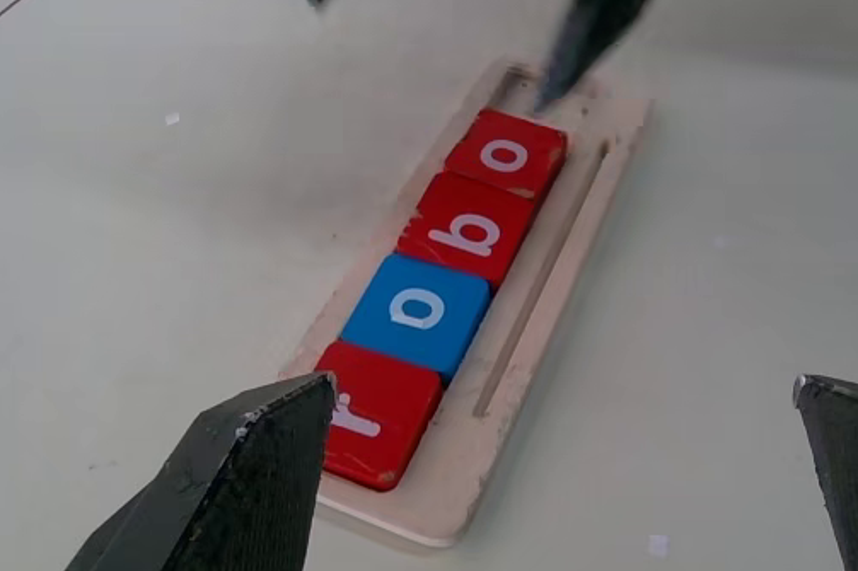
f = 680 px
<question>Set the gripper width for the block seen at (417, 314): how wide is it, in mm?</question>
<answer>~33 mm</answer>
